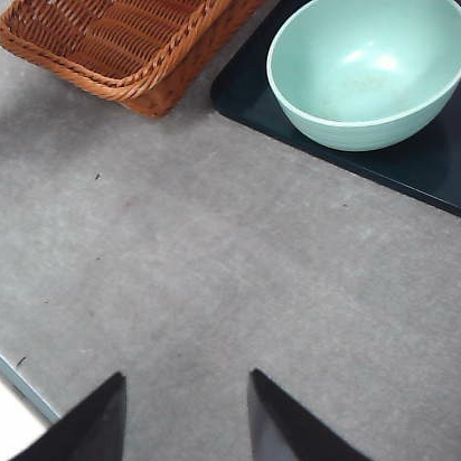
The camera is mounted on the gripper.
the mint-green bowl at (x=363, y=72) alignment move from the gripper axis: right 129 millimeters, up 71 millimeters
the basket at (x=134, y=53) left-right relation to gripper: left
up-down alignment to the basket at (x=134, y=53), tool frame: up 87 millimeters
